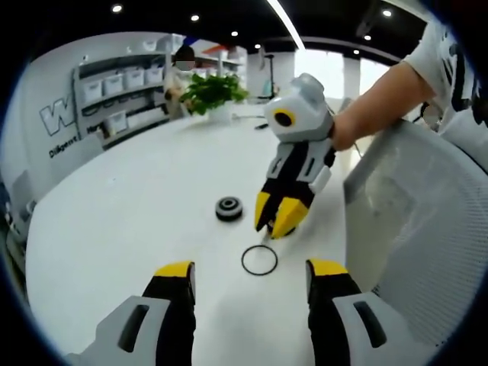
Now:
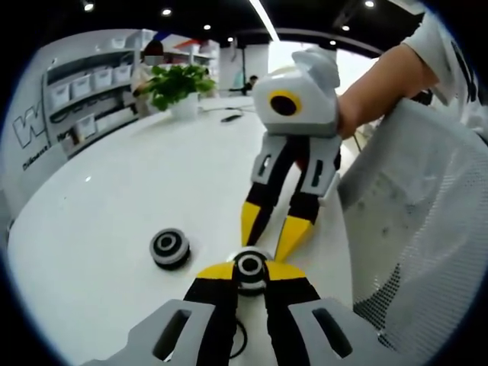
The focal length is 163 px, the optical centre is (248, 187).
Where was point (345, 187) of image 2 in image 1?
[347, 183]
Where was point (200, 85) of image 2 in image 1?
[236, 94]
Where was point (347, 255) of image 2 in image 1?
[342, 223]
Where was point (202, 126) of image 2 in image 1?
[238, 131]
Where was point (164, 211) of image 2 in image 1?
[218, 188]
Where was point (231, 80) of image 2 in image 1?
[260, 88]
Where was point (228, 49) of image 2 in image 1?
[256, 57]
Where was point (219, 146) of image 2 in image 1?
[254, 149]
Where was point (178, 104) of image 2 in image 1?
[215, 110]
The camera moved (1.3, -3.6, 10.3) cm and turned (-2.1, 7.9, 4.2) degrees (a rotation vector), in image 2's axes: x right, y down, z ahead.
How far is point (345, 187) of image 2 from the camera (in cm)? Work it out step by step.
In image 1: (347, 183)
Lens distortion: too large to triangulate
Estimated depth ≈ 23.6 cm
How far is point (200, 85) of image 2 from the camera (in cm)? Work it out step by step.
In image 1: (236, 94)
Lens distortion: too large to triangulate
Estimated depth ≈ 60.9 cm
